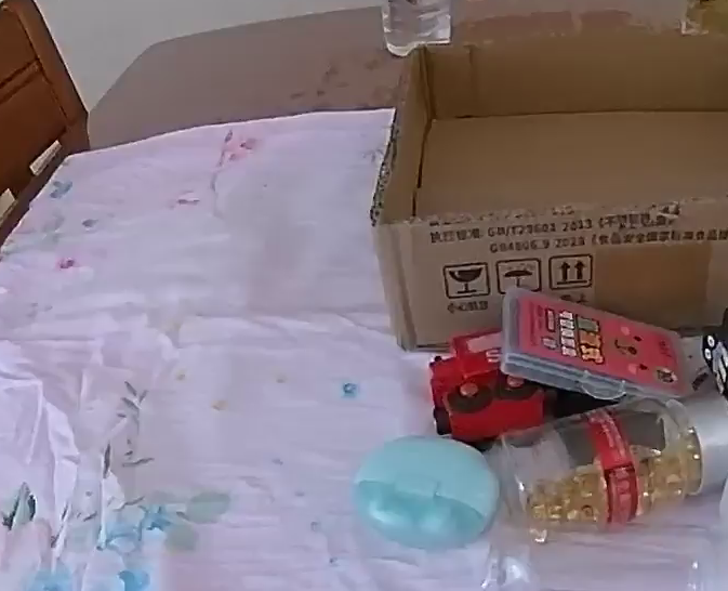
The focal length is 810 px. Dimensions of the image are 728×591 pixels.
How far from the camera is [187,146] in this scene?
639 mm

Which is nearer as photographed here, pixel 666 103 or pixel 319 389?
pixel 319 389

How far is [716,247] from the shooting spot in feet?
1.141

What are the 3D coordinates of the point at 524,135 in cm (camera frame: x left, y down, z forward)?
(-10.8, -11.3, 54.9)

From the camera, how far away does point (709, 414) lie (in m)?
0.289

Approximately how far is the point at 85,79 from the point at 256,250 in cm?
134.7

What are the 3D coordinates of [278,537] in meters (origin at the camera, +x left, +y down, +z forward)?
(0.038, 0.101, 0.330)

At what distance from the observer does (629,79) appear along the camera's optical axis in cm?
54.9

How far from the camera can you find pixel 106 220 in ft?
1.873

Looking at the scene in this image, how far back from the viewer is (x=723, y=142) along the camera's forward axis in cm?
51.3

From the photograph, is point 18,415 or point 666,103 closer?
point 18,415

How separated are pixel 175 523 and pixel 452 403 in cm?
13.4

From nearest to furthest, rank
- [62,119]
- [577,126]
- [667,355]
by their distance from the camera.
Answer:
[667,355] < [577,126] < [62,119]

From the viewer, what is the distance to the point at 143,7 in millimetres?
1543

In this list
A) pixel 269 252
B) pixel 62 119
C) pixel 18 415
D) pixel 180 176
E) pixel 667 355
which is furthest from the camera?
pixel 62 119

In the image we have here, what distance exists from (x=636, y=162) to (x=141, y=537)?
37.6 cm

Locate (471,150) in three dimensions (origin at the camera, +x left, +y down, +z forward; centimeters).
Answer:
(-7.0, -9.9, 53.8)

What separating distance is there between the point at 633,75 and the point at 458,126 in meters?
0.132

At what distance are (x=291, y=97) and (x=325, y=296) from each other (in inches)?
11.93

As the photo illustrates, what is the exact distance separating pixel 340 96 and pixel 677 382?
0.437 m

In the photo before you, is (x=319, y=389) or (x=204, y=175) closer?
(x=319, y=389)

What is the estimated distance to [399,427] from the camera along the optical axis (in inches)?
14.52

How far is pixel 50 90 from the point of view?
767mm
